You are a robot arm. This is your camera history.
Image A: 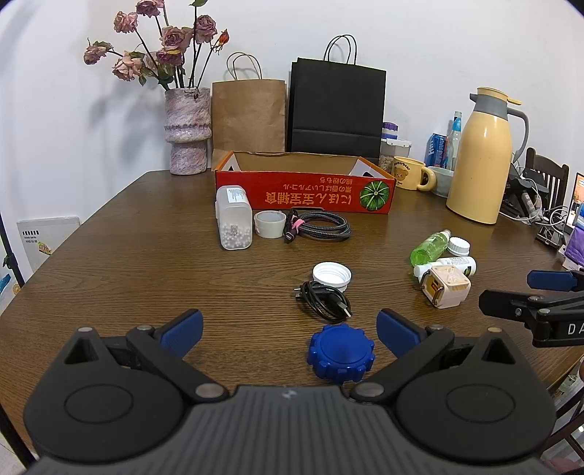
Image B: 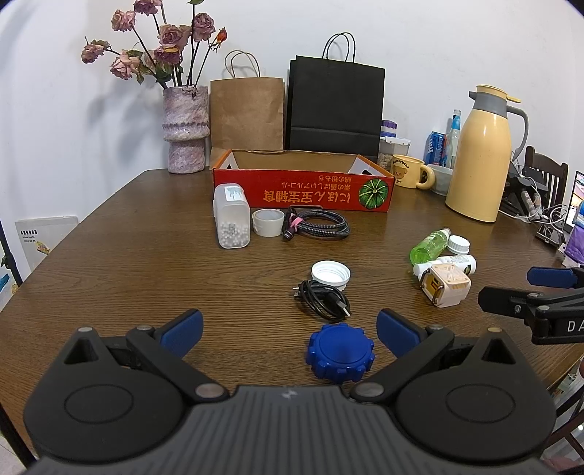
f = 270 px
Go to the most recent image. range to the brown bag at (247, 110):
26.4 inches
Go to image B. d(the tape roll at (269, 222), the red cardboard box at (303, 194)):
4.8 inches
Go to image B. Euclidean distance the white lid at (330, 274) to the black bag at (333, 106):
21.3 inches
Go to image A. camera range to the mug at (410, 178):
26.6 inches
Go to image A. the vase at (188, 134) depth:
24.7 inches
